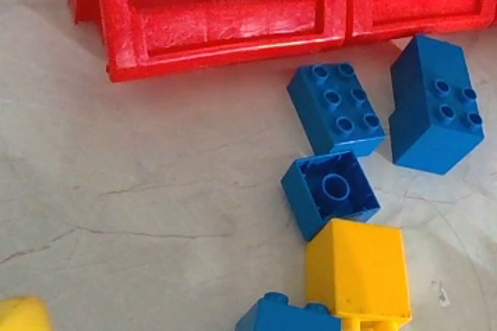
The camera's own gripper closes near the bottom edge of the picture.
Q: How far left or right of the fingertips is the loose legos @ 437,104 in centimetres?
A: Right 5.8 centimeters
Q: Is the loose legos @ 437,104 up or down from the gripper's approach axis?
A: Down
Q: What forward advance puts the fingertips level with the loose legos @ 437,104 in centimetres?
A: 18.2 centimeters
